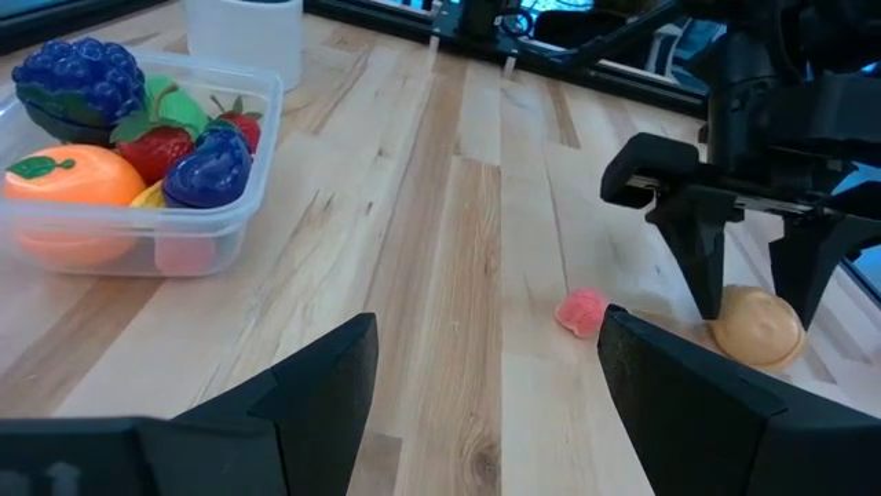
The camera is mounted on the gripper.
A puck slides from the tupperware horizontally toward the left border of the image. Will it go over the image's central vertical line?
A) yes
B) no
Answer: B
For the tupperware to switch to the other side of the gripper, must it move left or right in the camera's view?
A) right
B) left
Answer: A
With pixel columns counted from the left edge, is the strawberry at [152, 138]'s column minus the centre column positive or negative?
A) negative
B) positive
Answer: A
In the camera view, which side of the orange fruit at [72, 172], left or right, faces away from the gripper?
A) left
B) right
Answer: A
